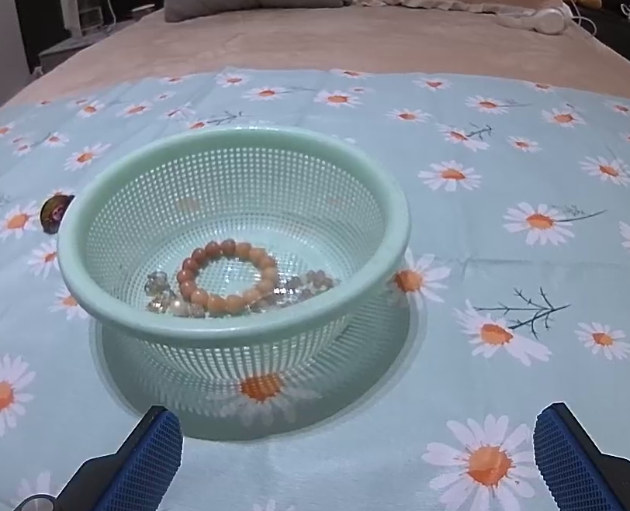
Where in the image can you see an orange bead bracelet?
(230, 281)

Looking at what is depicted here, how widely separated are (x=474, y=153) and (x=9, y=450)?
1.586ft

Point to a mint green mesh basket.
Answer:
[237,151]

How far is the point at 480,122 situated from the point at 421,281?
0.30 meters

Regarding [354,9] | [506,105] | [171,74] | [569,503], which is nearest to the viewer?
[569,503]

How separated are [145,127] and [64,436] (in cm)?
43.4

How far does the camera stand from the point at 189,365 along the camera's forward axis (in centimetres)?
25.0

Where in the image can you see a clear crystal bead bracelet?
[163,295]

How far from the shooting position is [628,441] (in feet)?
0.68

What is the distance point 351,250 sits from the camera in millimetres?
348

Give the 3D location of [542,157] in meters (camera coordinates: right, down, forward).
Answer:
(0.241, -0.108, 0.462)

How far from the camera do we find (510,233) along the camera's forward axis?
14.20 inches

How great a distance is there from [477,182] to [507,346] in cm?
19.9

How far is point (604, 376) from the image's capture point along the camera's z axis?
0.24m

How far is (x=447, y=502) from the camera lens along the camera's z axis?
201 millimetres

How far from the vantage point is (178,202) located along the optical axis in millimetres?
359

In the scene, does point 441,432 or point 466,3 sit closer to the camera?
point 441,432

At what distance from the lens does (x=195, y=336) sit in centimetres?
20.0

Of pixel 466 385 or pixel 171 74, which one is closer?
pixel 466 385

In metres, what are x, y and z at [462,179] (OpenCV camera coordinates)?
(0.137, -0.072, 0.429)
